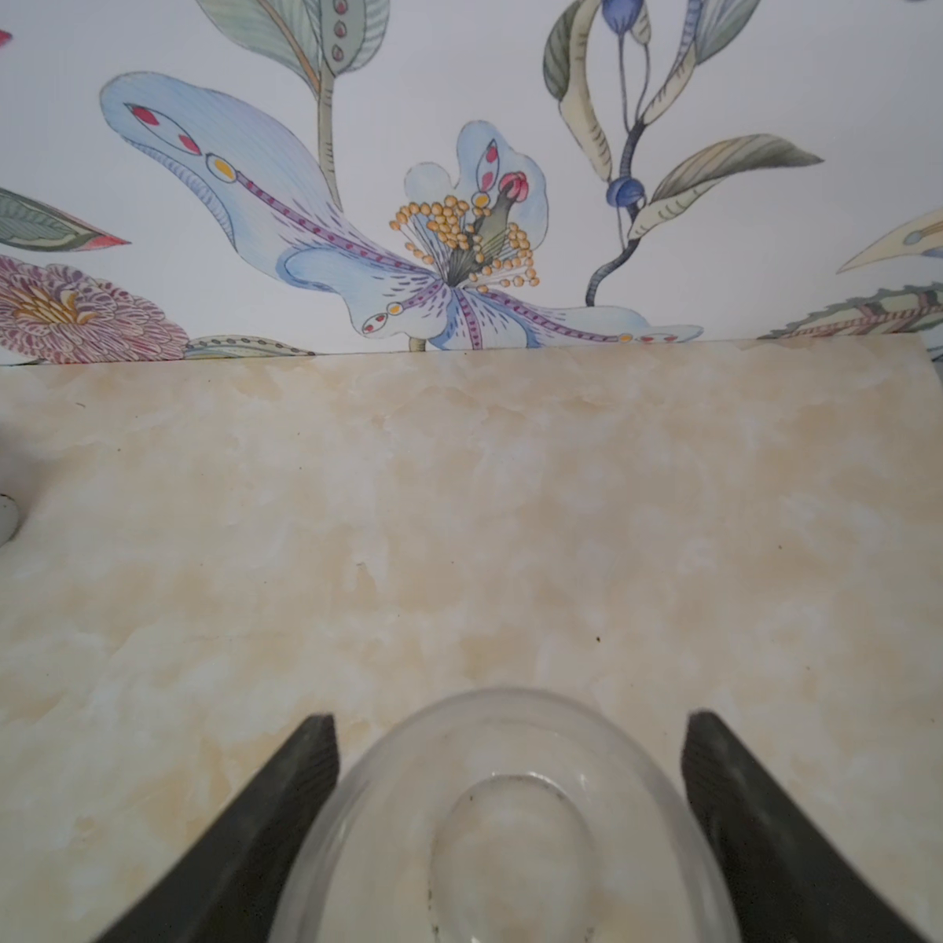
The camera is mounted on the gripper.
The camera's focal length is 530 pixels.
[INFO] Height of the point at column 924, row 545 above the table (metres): 0.00
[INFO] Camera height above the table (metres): 0.22
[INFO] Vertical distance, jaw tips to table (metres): 0.11
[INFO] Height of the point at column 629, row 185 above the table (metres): 0.08
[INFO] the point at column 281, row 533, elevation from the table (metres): 0.00
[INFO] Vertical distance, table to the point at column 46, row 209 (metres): 0.08
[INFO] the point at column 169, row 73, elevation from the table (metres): 0.13
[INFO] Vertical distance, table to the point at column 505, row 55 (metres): 0.13
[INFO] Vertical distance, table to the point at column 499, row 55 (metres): 0.13
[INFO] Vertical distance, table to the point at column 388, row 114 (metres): 0.11
